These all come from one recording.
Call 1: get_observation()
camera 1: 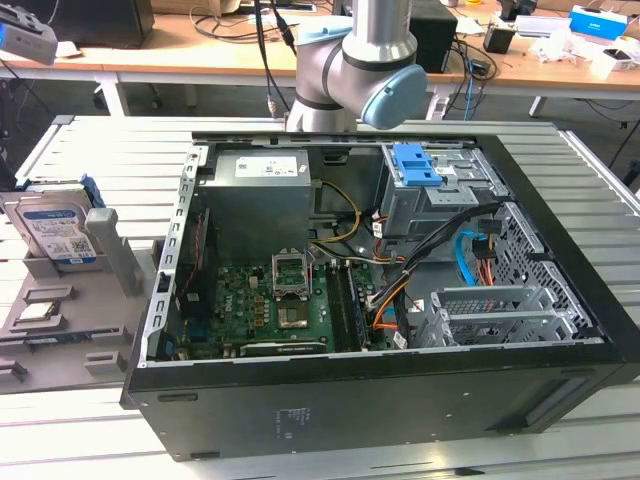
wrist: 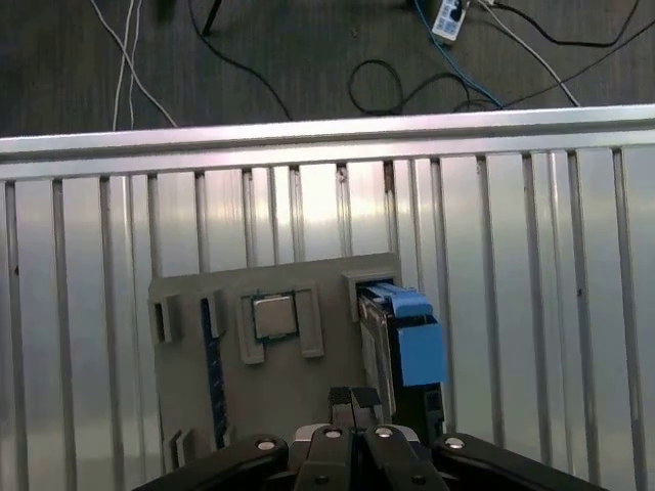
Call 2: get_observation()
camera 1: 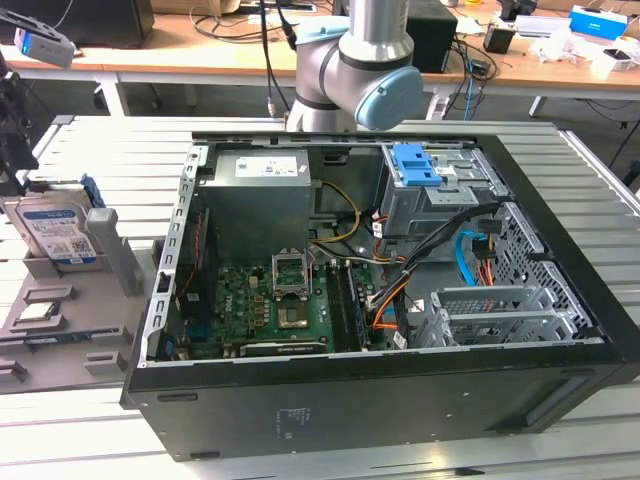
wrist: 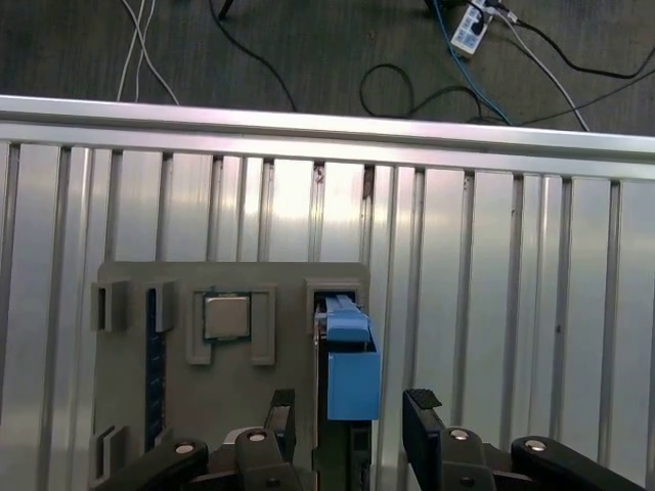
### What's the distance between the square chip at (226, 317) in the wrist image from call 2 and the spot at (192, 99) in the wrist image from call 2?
They're about 1044 millimetres apart.

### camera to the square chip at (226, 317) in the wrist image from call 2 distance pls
About 298 millimetres.

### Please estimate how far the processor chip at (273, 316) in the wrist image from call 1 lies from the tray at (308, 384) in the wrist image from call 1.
Just about 63 millimetres.

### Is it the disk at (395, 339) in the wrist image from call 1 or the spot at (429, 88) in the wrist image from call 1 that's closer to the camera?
The disk at (395, 339) in the wrist image from call 1, by the look of it.

